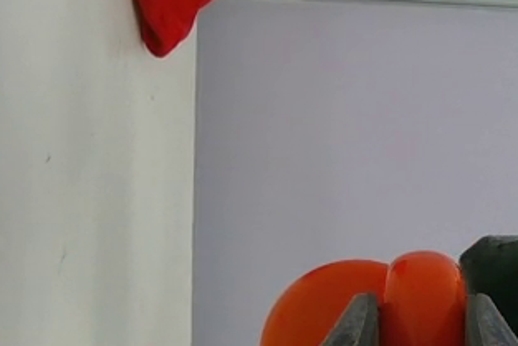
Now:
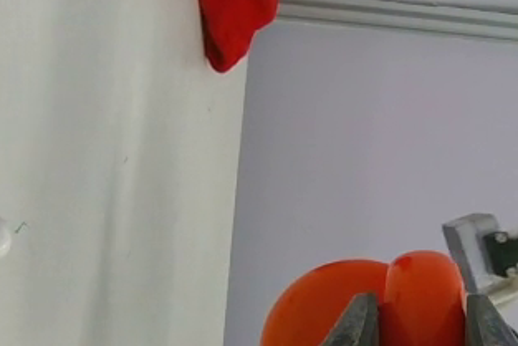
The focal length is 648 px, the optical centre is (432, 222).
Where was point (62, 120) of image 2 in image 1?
out of view
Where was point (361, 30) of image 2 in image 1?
[315, 4]
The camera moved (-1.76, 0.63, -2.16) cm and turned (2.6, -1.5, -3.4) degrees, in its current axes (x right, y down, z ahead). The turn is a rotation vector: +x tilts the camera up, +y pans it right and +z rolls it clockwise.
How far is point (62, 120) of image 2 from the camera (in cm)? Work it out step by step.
Match in image 1: out of view, so can't triangulate
Depth by eye ≈ 28.3 cm
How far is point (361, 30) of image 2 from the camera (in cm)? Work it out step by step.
Match in image 1: (315, 4)
Lens distortion: small
Without the rotation = (315, 4) rotated by (-2.6, 1.5, 3.4) degrees = (346, 31)
Shift in x = 346 − 361 = -15 px
Pixels from centre = 346 − 432 = -86 px
Depth = (focal length × move right − pixels from centre × move ahead) ÷ shift = (648 × (-1.76) − (-86) × (-2.16)) ÷ (-15) = (-1140.48 − 185.76) ÷ (-15) = -1326.24 ÷ (-15) = 88.4 cm
